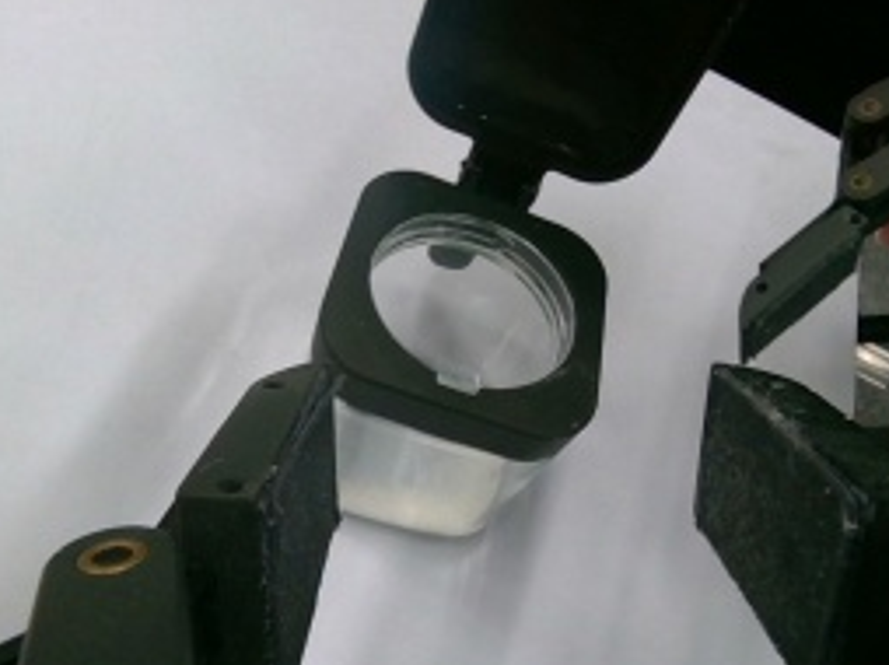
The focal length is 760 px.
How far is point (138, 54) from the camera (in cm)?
31.3
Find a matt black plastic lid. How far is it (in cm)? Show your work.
Pixel: (554, 71)
Opposite edges: (414, 85), (694, 85)
Size in pixels = 694 − 414 = 280 px
Real size ≈ 7.4 cm
Distance = focal length × real size / size in pixels = 760 × 7.4 / 280 = 20.1 cm
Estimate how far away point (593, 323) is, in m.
0.207
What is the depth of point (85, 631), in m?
0.062
